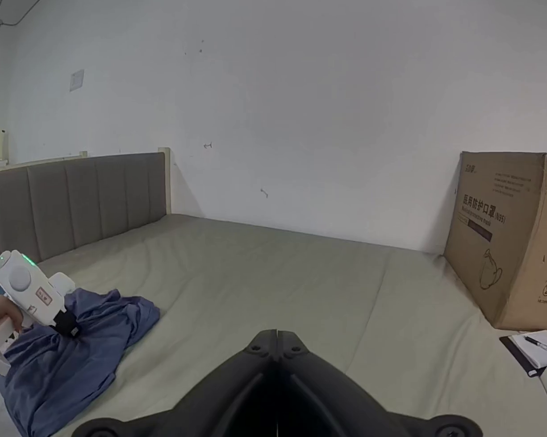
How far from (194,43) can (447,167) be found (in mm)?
1466

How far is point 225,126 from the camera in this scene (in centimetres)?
125.0

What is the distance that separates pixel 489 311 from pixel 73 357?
104.8 cm

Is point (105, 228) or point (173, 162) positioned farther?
point (173, 162)

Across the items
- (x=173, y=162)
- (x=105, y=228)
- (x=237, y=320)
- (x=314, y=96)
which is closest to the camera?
(x=237, y=320)

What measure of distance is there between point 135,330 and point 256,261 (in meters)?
0.487

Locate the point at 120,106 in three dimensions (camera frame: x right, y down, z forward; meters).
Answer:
(-1.038, -0.771, 1.428)

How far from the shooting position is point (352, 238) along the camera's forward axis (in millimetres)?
1189

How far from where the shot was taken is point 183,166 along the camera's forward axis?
4.525ft

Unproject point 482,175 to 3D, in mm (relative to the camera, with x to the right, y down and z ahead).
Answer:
(787, -170, 738)

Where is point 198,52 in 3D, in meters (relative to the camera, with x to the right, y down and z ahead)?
(-0.414, -0.931, 1.188)

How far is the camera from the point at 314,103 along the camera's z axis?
3.588 feet

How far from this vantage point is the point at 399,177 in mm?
1055

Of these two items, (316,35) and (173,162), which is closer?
(316,35)

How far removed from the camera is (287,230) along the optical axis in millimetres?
1282

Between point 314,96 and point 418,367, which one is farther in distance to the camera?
point 314,96

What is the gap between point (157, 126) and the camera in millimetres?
1372

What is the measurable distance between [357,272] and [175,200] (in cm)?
111.0

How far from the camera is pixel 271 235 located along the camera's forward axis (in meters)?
1.151

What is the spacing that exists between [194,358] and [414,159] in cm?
112.3

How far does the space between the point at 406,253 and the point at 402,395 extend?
80.4cm

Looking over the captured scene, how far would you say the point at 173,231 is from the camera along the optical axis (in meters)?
1.112

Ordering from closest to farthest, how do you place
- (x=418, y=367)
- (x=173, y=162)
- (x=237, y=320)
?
(x=418, y=367)
(x=237, y=320)
(x=173, y=162)
